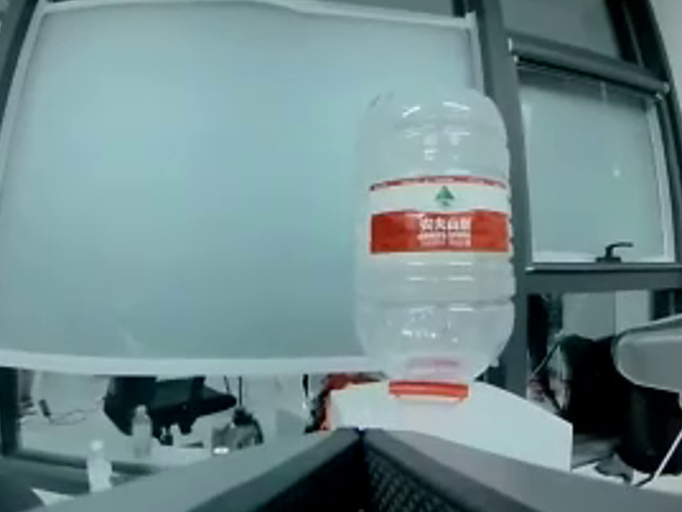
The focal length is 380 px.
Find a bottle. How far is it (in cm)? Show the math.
Position in the image: (436, 240)
Edges: (435, 98), (435, 396)
Apparent span = 396 − 98 = 298 px
Actual span ≈ 40.3 cm
Distance from the camera = focal length × actual span ÷ apparent span = 380 × 40.3 ÷ 298 = 51.4 cm
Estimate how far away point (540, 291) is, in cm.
111.4
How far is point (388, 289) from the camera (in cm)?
49.8
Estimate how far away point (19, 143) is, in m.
0.95
